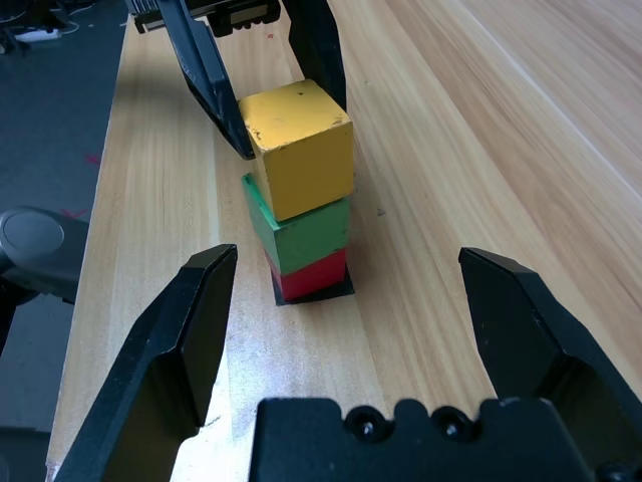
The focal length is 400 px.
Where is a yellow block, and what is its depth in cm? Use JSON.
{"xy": [299, 130], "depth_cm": 15.9}
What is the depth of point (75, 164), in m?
1.361
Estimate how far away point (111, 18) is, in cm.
206.4
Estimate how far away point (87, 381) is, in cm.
20.8
